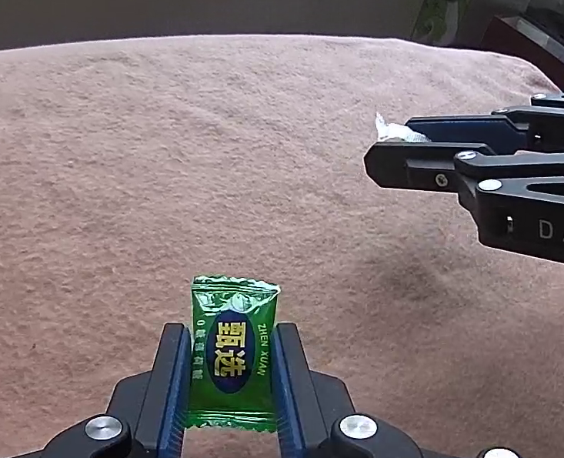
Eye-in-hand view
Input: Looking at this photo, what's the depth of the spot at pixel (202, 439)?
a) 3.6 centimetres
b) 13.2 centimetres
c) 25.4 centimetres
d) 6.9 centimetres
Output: b
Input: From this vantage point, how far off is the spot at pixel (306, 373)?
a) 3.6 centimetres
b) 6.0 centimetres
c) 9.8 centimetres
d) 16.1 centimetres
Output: c
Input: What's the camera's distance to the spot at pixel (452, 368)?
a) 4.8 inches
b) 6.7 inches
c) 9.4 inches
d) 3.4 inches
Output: b
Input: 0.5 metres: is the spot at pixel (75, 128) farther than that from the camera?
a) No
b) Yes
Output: a
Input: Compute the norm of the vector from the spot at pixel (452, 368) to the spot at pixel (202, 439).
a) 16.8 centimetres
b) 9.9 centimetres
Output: b
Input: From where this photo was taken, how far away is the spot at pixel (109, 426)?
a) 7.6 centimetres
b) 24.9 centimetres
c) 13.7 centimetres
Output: a
